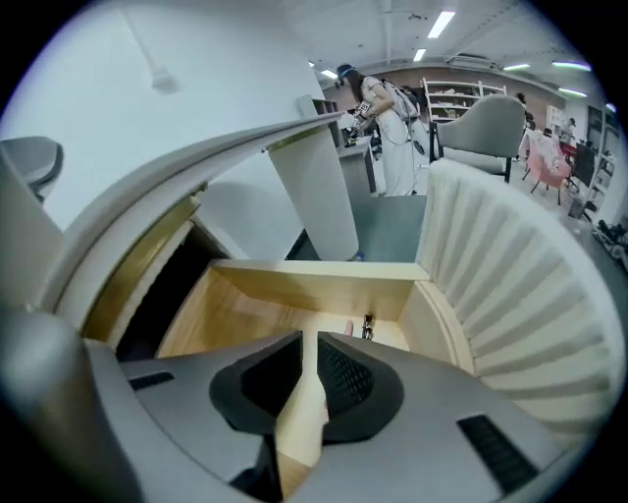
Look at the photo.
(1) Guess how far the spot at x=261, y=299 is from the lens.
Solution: 25.0 cm, roughly.
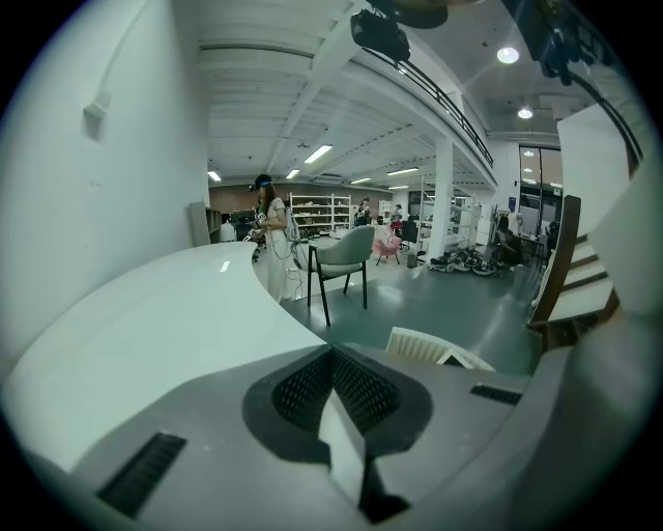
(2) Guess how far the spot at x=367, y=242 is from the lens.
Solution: 106.5 cm, roughly.
